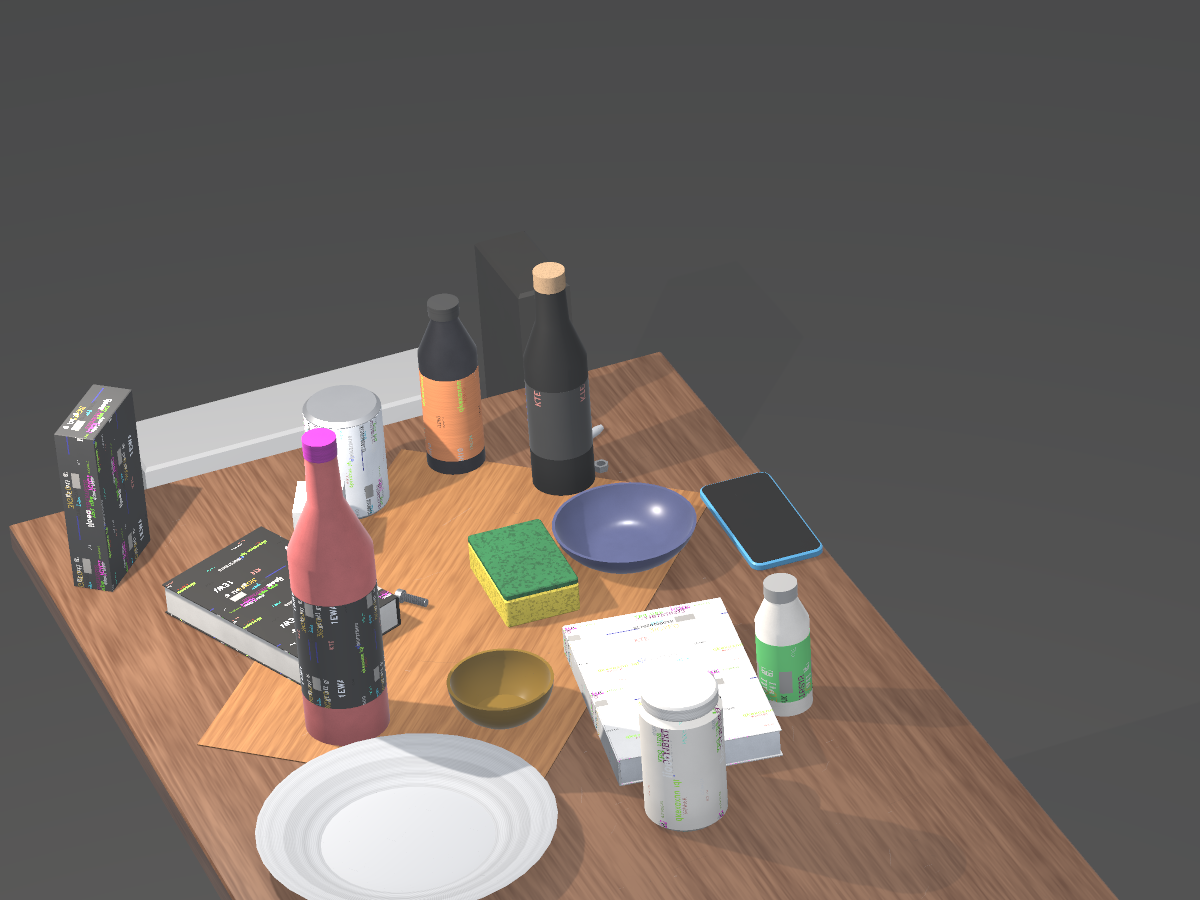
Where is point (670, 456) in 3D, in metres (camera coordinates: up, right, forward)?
(-0.006, 0.067, 5.117)

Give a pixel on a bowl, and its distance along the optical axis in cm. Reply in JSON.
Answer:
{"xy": [500, 687], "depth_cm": 479.4}

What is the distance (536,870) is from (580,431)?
23.41 inches

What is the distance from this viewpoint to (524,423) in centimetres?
518.2

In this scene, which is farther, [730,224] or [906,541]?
[730,224]

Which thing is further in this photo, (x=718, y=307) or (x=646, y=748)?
(x=718, y=307)

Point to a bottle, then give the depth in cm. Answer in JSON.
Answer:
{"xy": [336, 607], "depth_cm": 466.7}

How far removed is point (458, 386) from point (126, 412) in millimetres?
324

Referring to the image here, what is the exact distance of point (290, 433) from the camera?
6.423 m

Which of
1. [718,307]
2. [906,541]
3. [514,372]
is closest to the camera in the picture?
[514,372]

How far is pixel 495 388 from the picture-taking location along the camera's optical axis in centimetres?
632.8

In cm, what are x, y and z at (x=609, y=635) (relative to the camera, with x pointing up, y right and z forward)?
(-16.7, 0.9, 481.9)

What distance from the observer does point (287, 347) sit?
7.149 metres

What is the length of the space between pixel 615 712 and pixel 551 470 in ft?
1.319

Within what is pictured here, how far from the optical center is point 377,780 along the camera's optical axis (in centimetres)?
468.8

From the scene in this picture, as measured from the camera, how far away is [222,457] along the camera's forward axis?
6.401 metres

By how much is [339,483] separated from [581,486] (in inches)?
18.89

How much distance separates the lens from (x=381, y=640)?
4725 mm

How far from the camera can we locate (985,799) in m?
4.628
